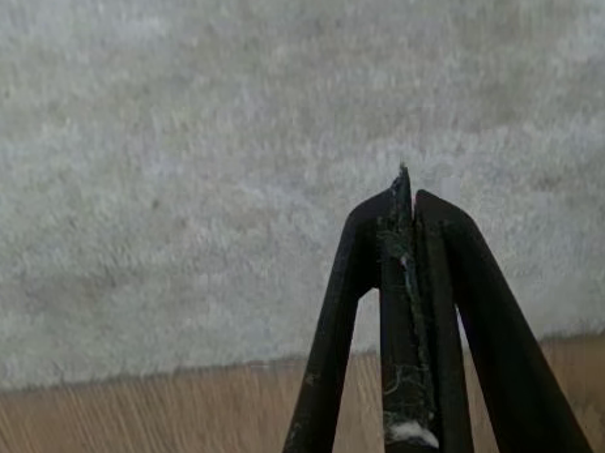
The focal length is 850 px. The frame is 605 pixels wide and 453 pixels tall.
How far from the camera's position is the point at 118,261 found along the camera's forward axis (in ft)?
1.73

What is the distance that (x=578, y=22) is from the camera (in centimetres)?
46.8

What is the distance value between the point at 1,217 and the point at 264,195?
0.536ft

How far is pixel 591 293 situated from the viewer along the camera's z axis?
498mm

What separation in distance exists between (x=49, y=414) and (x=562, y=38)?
0.40 m

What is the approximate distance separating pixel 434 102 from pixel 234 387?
0.733ft

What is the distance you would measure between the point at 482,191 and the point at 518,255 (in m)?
0.04

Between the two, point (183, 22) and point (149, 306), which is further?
point (149, 306)

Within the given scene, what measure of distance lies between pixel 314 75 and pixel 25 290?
22.7 centimetres

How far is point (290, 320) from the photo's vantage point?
52.6 centimetres

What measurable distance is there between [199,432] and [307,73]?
24.9 cm

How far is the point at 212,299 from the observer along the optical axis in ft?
1.73

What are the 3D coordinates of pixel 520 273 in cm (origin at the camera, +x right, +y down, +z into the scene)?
(13.1, 2.9, 49.9)

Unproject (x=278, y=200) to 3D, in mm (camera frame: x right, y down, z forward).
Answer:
(-14, -14, 508)

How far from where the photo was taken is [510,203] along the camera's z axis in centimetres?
49.2

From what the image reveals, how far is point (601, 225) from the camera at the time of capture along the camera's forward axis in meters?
0.49

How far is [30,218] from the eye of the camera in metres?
0.52

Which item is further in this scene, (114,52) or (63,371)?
(63,371)

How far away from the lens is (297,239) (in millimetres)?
513

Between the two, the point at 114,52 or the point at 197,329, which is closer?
the point at 114,52

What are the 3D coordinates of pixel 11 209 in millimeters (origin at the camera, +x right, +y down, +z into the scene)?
(-178, -9, 523)
